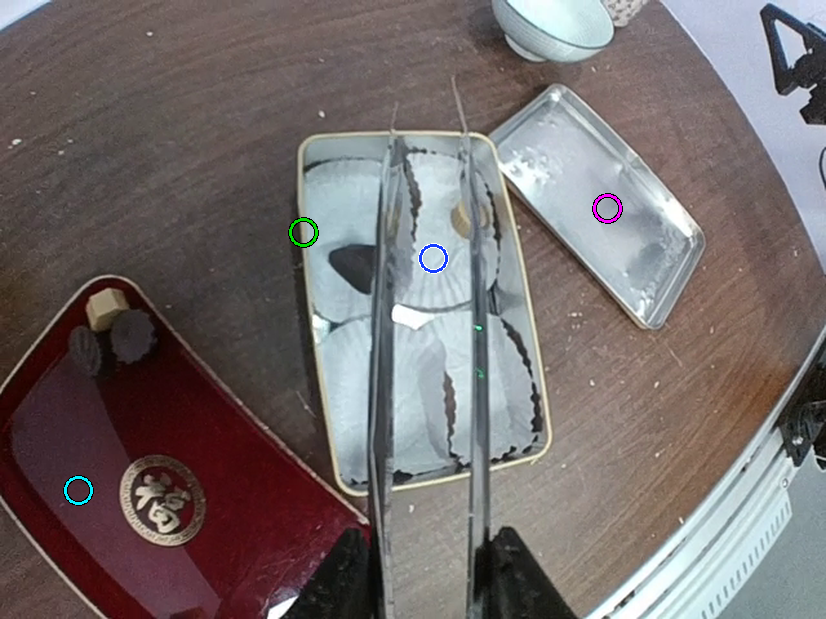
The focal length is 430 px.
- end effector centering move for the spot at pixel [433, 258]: Right by 0.2 centimetres; up by 1.3 centimetres
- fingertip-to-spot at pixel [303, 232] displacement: Left by 6.3 centimetres; up by 4.1 centimetres; forward by 14.6 centimetres
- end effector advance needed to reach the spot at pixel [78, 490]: 6.9 centimetres
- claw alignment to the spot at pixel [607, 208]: Right by 14.2 centimetres; up by 3.8 centimetres
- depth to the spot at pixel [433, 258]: 26.4 centimetres
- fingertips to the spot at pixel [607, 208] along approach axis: 26.5 centimetres
